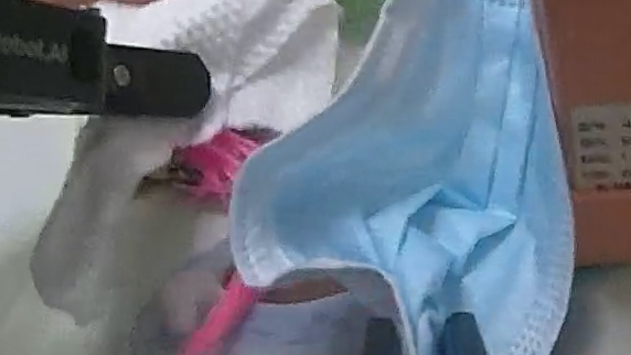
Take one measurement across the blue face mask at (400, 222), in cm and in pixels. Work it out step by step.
Physical size ≈ 6.8 cm
Edges: (278, 138), (559, 332)
Size in pixels = sqrt((559 - 278)^2 + (332 - 138)^2) = 341 px
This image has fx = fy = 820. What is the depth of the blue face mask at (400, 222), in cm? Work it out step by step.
Distance from the camera = focal length * physical size / size in pixels = 820 * 6.8 / 341 = 16.4 cm
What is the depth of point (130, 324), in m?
0.23
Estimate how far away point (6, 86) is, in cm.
13.6
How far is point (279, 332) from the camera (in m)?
0.22
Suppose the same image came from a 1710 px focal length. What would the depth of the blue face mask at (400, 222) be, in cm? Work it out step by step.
Distance from the camera = focal length * physical size / size in pixels = 1710 * 6.8 / 341 = 34.1 cm
